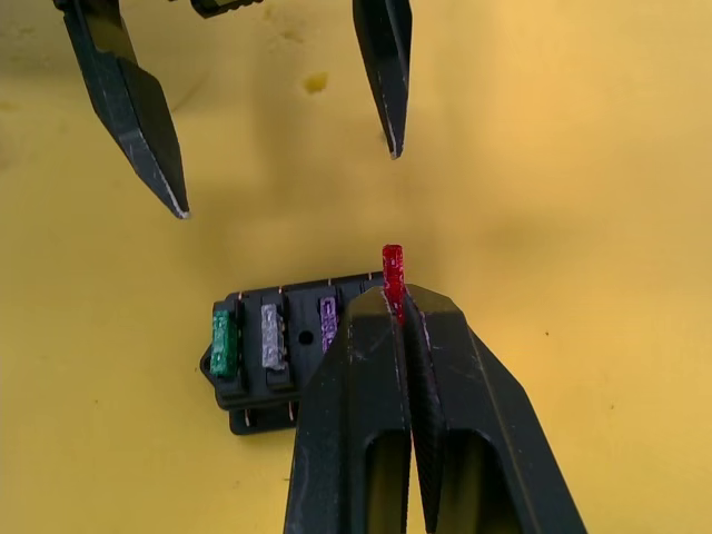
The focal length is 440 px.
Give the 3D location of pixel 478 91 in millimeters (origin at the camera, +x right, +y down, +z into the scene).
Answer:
(56, -80, 199)

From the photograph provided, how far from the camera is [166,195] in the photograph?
0.132 metres

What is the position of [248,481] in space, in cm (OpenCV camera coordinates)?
(-3.6, 7.3, 14.7)

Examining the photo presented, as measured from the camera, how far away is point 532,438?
0.199ft

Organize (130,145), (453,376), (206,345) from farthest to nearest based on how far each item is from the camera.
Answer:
(206,345), (130,145), (453,376)

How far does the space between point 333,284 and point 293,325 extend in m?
0.021

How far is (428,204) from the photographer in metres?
0.181

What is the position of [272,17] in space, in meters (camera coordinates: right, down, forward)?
(-0.042, -0.126, 0.218)

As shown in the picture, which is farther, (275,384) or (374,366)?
(275,384)

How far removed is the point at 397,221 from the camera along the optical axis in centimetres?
17.8

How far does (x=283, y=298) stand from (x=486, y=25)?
168 mm

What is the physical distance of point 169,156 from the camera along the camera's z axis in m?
0.138

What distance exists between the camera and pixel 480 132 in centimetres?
19.2

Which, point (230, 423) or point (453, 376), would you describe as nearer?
point (453, 376)

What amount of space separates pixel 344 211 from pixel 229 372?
7.8cm

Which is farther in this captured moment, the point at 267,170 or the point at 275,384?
the point at 267,170

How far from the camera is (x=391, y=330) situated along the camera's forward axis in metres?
0.074

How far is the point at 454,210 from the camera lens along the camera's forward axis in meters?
0.179

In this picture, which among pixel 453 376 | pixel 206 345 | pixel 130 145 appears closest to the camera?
pixel 453 376

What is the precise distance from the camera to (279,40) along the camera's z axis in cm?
21.3

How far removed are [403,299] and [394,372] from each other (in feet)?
0.084

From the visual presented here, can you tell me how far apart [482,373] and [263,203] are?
0.137m

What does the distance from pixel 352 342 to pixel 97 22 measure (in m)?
0.128
